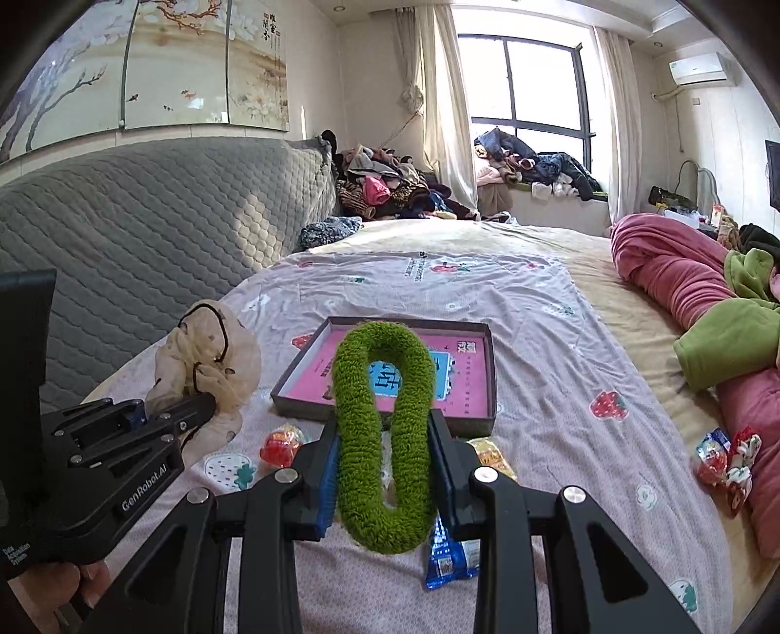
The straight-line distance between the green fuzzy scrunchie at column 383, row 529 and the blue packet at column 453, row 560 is 175 mm.
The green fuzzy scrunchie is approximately 30 mm in width.
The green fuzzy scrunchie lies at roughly 78 mm from the camera.
